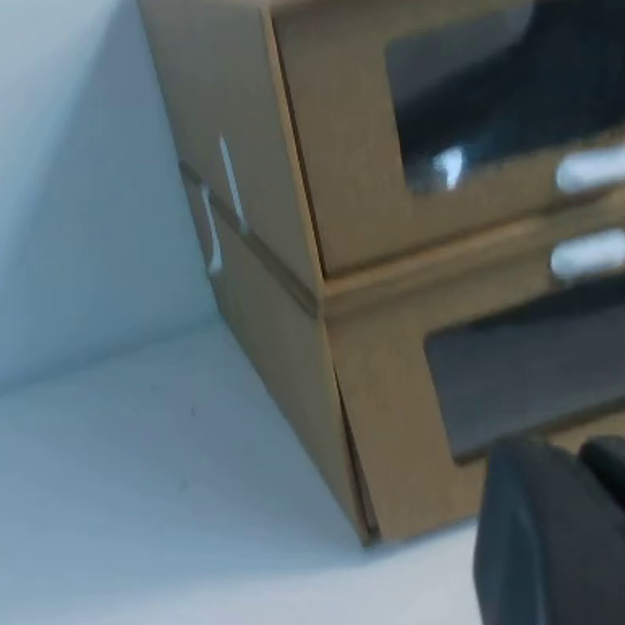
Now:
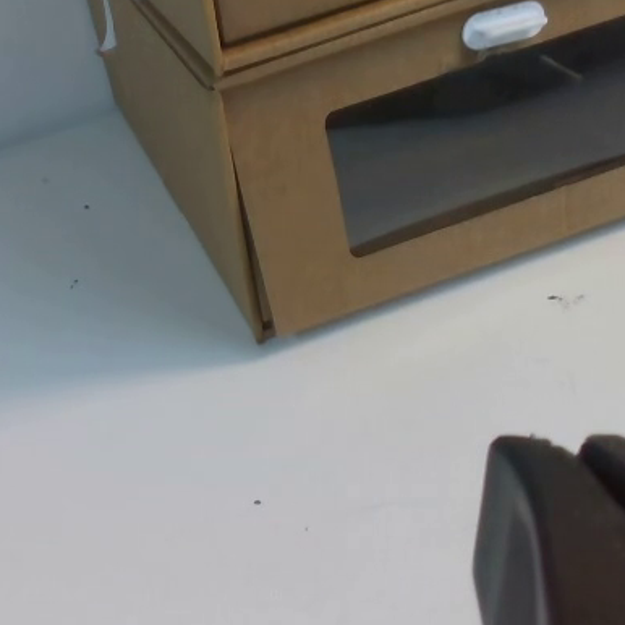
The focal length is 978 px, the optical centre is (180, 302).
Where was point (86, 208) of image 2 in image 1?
[195, 413]
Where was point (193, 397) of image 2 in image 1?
[304, 606]
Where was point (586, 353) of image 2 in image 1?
out of view
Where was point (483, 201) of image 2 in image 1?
[582, 413]
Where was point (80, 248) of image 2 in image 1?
[189, 453]
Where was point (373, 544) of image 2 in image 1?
out of view
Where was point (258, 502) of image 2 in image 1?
out of view
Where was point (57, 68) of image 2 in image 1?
[167, 283]
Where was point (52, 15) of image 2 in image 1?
[163, 237]
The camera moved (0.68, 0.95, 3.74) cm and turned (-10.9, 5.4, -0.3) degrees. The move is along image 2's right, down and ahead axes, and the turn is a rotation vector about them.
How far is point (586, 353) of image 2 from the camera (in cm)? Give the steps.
Same point in image 1: out of view, so can't triangulate
Estimated depth ≈ 43.5 cm
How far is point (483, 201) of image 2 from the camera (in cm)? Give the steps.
Same point in image 1: (582, 413)
Lens distortion: small
Corrected for the turn = (582, 413) rotated by (10.9, -5.4, 0.3) degrees = (477, 227)
Shift in y = 227 - 201 = 26 px
Pixels from centre = 227 - 302 = -75 px
Depth = (focal length * move down - pixels from centre * move ahead) / shift = (978 * 0.95 - (-75) * 3.74) / 26 = (929.1 - (-280.5)) / 26 = 1209.6 / 26 = 46.5 cm
